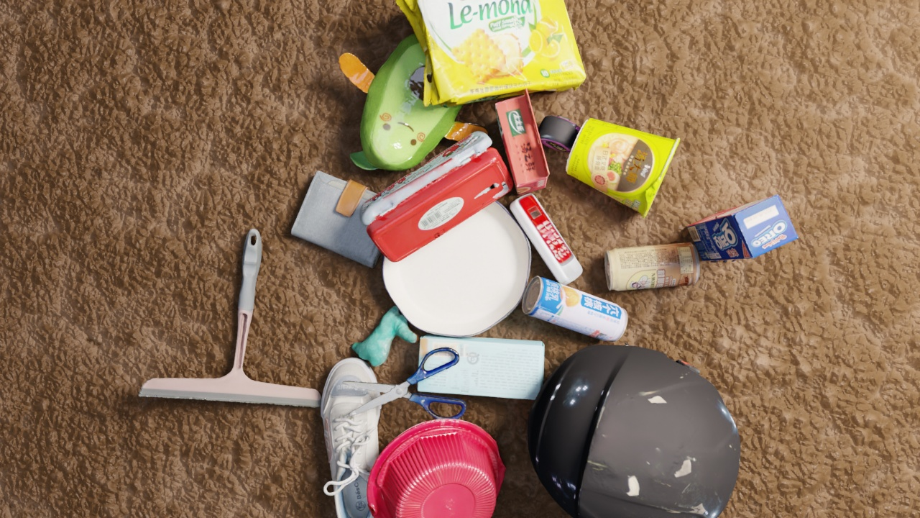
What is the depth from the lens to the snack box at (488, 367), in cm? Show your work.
Edge pixels: (418, 359), (544, 368)
Physical size parallel to the image plane ≈ 17.6 cm
Size in the image = √((544 − 418)² + (368 − 359)²) = 126 px
Focal length ≈ 660 px
Distance = focal length × physical size / size in the image = 660 × 17.6 / 126 = 92.2 cm
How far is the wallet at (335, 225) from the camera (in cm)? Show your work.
Edge pixels: (294, 220), (380, 255)
Physical size parallel to the image plane ≈ 13.2 cm
Size in the image = √((380 − 294)² + (255 − 220)²) = 93 px
Distance = focal length × physical size / size in the image = 660 × 13.2 / 93 = 93.7 cm
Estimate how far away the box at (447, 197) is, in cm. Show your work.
Edge pixels: (371, 237), (501, 156)
Physical size parallel to the image plane ≈ 20.4 cm
Size in the image = √((501 − 371)² + (237 − 156)²) = 153 px
Distance = focal length × physical size / size in the image = 660 × 20.4 / 153 = 88.0 cm
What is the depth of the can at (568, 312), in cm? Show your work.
Edge pixels: (524, 292), (626, 327)
Physical size parallel to the image plane ≈ 14.5 cm
Size in the image = √((626 − 524)² + (327 − 292)²) = 108 px
Distance = focal length × physical size / size in the image = 660 × 14.5 / 108 = 88.6 cm
